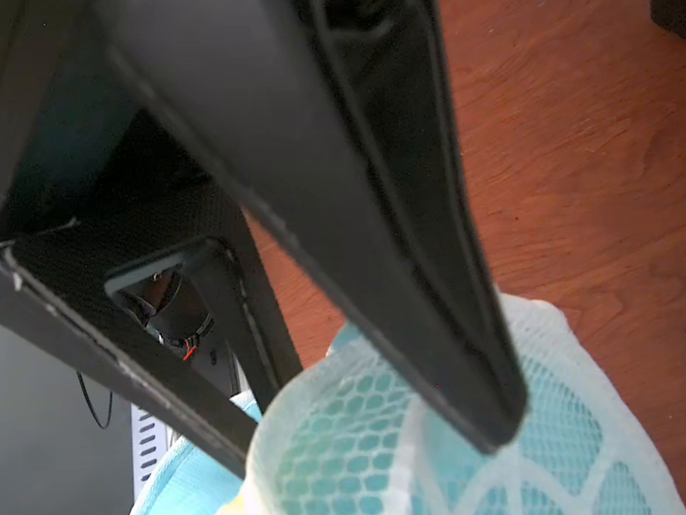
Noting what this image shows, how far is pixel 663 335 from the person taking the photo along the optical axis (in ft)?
1.127

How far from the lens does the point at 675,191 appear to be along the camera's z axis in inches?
15.18

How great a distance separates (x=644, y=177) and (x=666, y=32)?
0.120m

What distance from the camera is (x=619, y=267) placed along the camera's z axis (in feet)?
1.223

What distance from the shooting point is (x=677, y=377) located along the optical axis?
1.084 feet

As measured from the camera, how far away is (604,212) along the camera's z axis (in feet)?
1.296

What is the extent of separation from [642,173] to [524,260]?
91 millimetres

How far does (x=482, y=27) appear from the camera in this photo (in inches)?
20.67

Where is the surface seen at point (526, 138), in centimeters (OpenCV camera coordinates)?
(13.8, -8.5, 44.8)

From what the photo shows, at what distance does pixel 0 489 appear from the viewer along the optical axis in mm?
456

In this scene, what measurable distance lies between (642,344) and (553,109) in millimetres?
192

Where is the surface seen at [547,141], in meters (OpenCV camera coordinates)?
(0.151, -0.080, 0.440)

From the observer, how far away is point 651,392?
33.0 centimetres

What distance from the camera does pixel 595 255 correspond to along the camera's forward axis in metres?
0.382

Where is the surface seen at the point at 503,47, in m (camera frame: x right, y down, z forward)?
(0.133, -0.170, 0.504)
